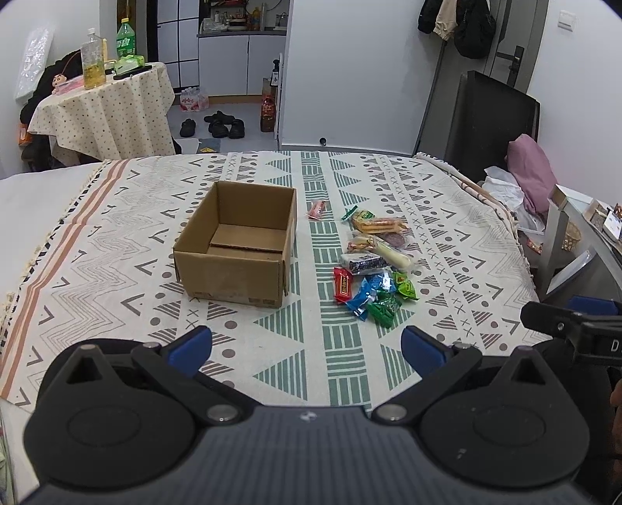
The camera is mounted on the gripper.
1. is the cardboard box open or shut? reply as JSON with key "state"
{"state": "open"}
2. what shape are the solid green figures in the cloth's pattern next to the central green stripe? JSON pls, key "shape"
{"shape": "triangle"}
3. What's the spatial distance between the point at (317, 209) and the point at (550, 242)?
about 56.1cm
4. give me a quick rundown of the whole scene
A patterned cloth covers a wide surface in front of a dark gripper, with a brown cardboard box and a pile of colourful wrapped snacks on it. Behind it there's a small table with bottles, some dark shoes on the floor and cabinets in the next room. A black chair and hanging bags are on the right.
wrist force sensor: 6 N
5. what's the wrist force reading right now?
The wrist force sensor reads 6 N.
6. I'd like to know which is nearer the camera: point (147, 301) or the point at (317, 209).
point (147, 301)
